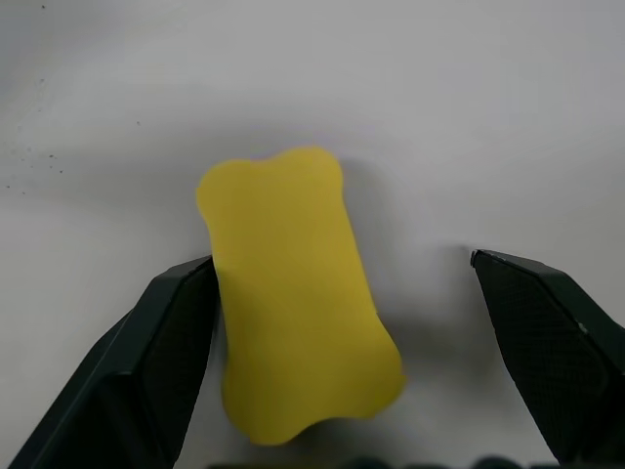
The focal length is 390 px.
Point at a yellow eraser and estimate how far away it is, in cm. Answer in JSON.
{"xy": [313, 357], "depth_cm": 8.2}
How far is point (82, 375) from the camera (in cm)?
5.8
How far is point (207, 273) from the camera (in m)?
0.08
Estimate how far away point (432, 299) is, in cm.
10.2
